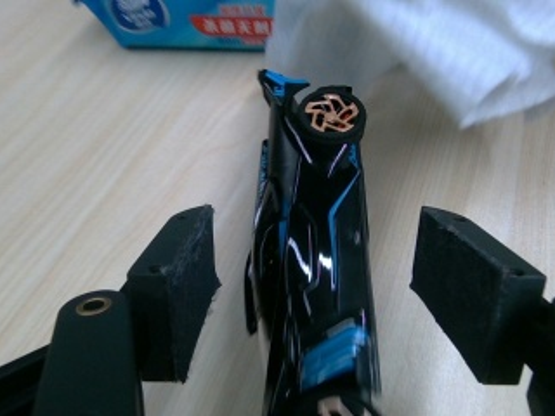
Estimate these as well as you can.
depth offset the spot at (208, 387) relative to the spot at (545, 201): -3 cm.
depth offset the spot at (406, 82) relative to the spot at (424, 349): 7 cm.
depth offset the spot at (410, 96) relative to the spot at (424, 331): 6 cm.
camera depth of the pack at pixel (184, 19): 21 cm.
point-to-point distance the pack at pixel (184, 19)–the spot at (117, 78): 6 cm.
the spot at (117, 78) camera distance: 23 cm.
